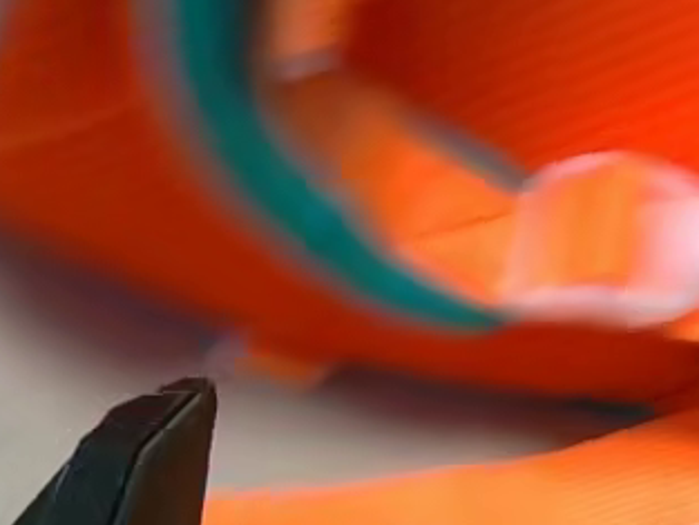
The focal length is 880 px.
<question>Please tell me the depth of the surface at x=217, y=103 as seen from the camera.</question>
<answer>Roughly 14.3 centimetres from the viewpoint.</answer>
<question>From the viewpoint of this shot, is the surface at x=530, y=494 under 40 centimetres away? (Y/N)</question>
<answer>Y</answer>
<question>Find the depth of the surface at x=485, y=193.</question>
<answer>I'd say 17.3 centimetres.</answer>
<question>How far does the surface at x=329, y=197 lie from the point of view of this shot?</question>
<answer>Close to 15.2 centimetres.</answer>
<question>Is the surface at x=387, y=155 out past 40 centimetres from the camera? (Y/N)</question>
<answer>N</answer>
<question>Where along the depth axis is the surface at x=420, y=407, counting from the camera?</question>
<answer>Around 21.4 centimetres.</answer>
